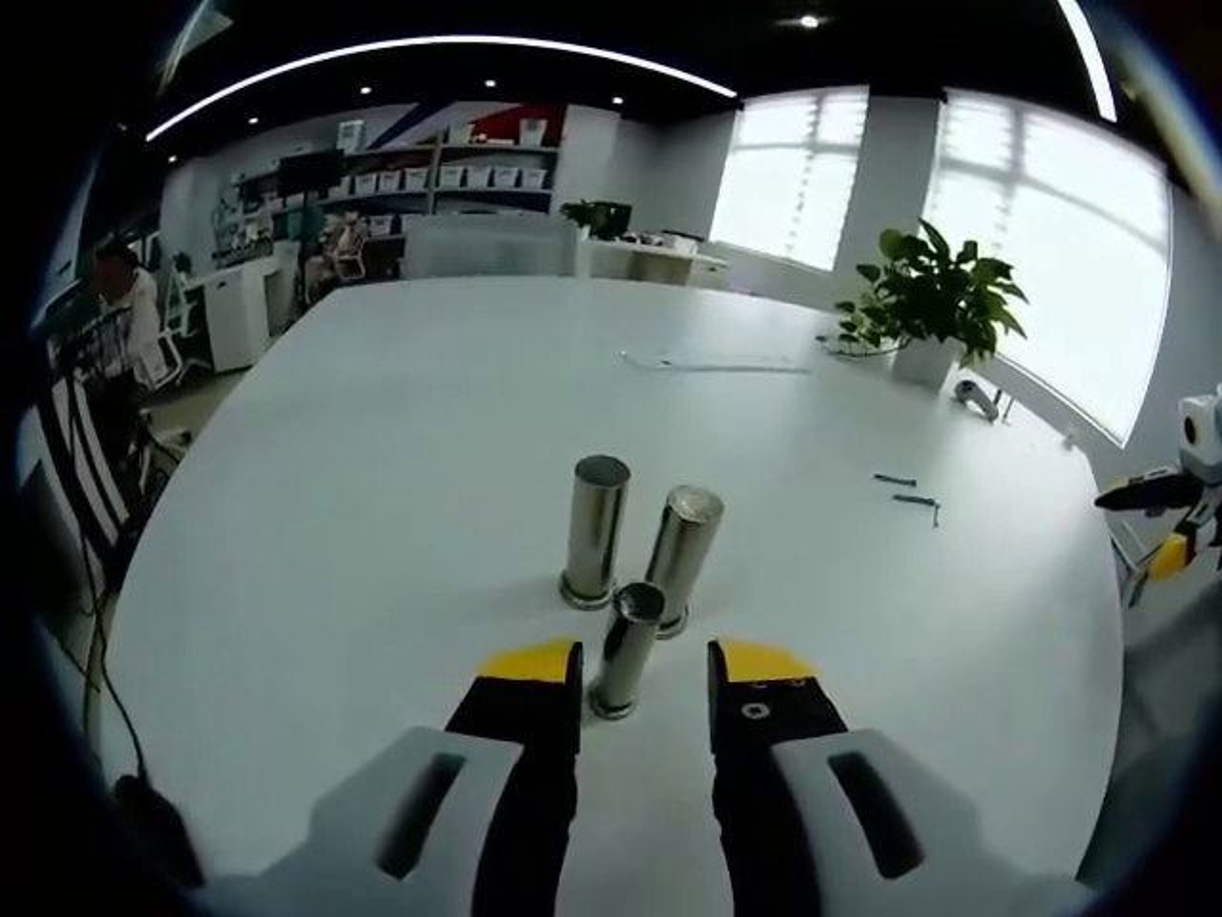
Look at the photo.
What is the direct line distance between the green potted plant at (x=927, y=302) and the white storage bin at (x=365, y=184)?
Looks like 513.2cm.

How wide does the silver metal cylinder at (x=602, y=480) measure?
Roughly 1.8cm.

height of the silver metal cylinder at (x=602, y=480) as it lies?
It's 6.4cm tall.

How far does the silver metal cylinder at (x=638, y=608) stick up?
I'd say 6.3cm.

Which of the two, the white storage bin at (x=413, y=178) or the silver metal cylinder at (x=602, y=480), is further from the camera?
It would be the white storage bin.

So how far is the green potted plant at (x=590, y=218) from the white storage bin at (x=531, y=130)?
Roughly 225.1cm in a straight line.

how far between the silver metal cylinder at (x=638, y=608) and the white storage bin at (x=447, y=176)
The distance is about 509.0cm.

